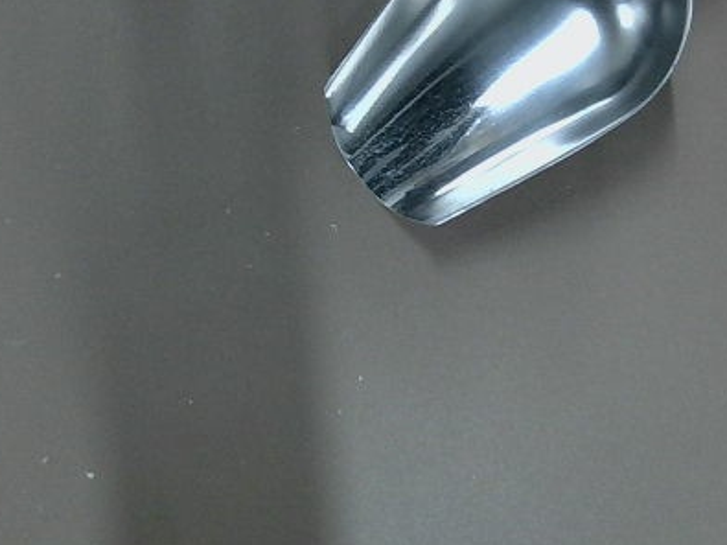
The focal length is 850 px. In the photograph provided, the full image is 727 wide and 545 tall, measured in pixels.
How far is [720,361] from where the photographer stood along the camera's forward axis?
34.1 cm

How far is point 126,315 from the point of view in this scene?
0.364 m

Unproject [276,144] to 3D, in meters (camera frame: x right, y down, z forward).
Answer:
(-0.035, -0.053, 0.353)

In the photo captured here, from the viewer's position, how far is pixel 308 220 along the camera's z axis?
35.4cm

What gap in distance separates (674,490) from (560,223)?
0.393 ft

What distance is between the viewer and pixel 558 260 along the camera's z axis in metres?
0.345

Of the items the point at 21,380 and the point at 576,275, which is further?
the point at 21,380

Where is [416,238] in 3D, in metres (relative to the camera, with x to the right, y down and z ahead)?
(0.022, -0.014, 0.350)

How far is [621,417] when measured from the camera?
13.64 inches

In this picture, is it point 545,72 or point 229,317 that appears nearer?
point 545,72

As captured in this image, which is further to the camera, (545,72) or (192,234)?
(192,234)

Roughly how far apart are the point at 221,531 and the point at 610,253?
0.647 feet

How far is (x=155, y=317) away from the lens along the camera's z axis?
363mm

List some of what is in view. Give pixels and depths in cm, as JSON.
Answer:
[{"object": "steel scoop", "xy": [508, 41], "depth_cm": 31.8}]

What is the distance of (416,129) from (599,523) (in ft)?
0.585

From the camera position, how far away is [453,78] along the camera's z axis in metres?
0.322

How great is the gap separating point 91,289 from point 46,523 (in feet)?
0.324

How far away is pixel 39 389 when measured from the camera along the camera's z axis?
1.211 feet
